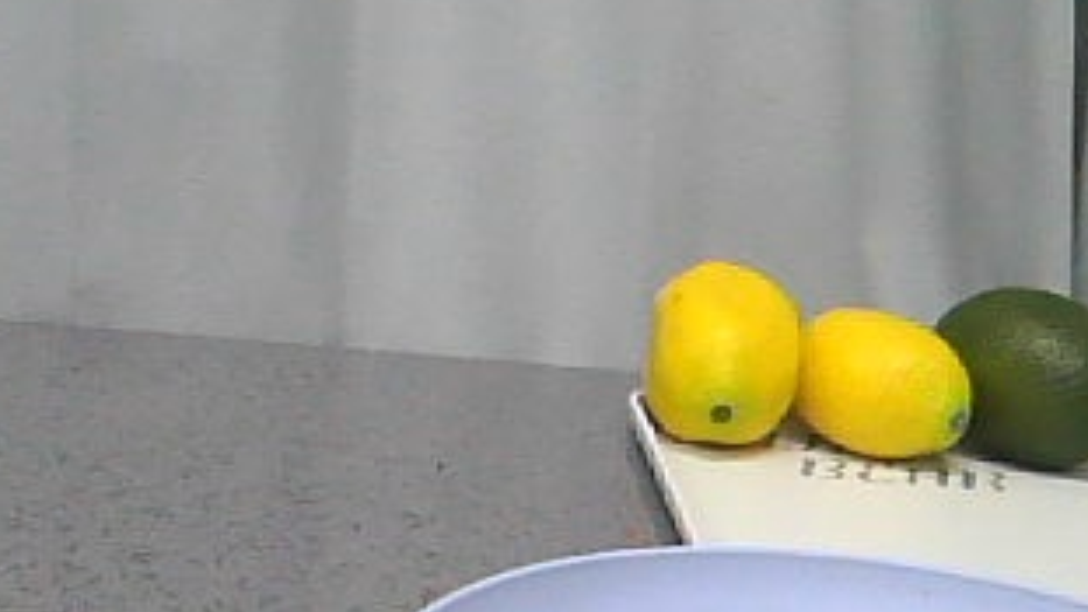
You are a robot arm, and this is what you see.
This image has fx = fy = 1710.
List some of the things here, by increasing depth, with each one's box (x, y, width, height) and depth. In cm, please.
- yellow lemon: [644, 262, 157, 182]; 64.3 cm
- yellow lemon: [794, 308, 179, 150]; 64.9 cm

